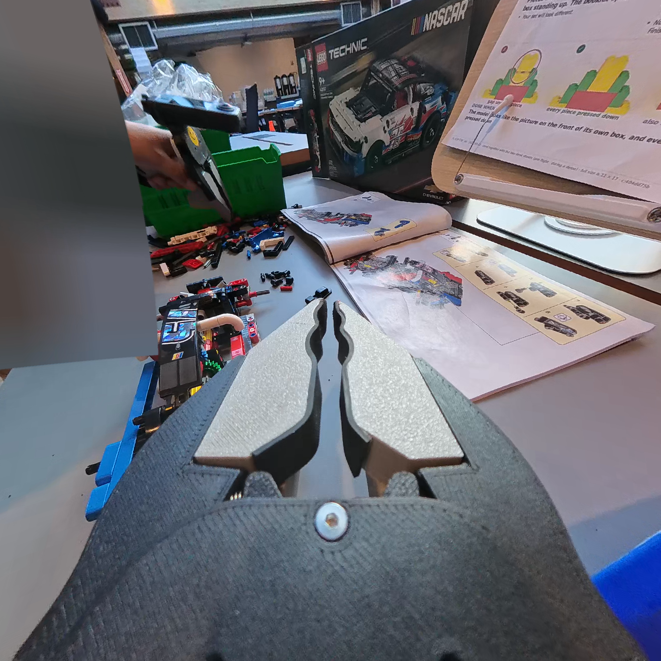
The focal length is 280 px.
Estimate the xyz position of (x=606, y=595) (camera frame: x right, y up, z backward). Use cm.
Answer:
(7.4, -7.1, -7.5)

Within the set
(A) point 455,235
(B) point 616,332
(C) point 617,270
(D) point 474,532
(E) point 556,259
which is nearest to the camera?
(D) point 474,532

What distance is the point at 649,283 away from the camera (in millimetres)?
268

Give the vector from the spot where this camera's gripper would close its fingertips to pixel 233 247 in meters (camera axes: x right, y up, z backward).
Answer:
(-0.158, 0.121, -0.301)

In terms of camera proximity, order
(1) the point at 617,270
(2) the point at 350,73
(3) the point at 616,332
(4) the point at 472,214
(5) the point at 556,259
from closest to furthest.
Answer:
(3) the point at 616,332 < (1) the point at 617,270 < (5) the point at 556,259 < (4) the point at 472,214 < (2) the point at 350,73

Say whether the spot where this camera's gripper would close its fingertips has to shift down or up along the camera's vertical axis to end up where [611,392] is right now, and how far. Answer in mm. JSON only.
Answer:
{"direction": "down", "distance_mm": 57}

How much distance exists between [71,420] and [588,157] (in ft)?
1.693

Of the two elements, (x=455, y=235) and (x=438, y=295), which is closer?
(x=438, y=295)

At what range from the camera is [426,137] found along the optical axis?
46.9 centimetres

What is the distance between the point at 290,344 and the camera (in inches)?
4.01

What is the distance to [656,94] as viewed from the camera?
0.227 meters

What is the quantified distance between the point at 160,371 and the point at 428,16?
1.853ft

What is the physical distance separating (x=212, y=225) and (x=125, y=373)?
40.4 cm

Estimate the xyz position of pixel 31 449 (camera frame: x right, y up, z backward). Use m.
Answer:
(-0.232, -0.093, -0.215)

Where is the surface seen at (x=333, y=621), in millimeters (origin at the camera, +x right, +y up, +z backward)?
(0, -41, -39)

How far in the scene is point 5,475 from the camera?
7.95 inches

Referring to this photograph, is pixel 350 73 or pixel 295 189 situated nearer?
pixel 350 73

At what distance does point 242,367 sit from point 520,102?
417 mm

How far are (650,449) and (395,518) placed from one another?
0.681 ft

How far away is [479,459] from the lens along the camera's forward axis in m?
0.064

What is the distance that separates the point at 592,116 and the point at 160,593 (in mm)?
420

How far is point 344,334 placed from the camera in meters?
0.108

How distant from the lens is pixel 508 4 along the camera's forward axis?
12.52 inches

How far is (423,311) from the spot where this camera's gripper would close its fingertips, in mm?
154

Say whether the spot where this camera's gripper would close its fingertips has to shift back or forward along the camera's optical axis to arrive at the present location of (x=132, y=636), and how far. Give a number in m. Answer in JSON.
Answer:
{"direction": "back", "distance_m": 0.115}

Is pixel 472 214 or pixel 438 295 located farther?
pixel 472 214

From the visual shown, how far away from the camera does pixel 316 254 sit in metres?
0.412
